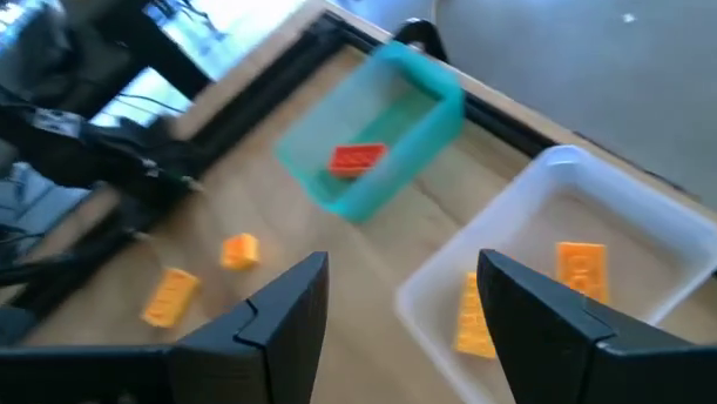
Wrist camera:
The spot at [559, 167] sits 305 millimeters from the camera.
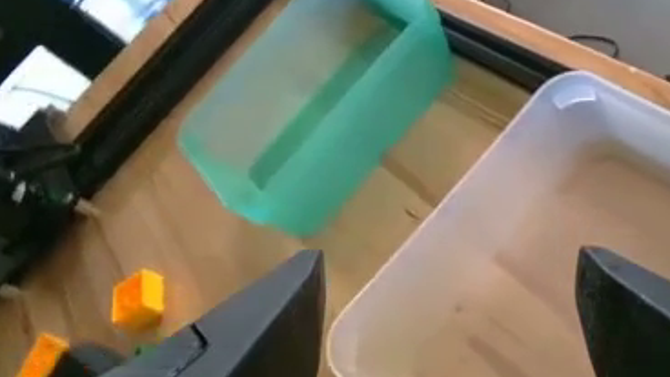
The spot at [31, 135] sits 690 millimeters from the camera.
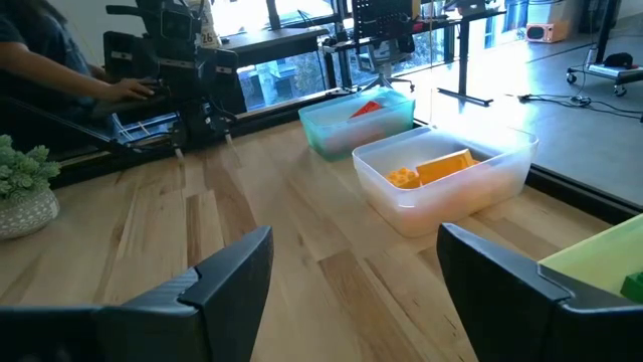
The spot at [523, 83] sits 3083 millimeters from the camera.
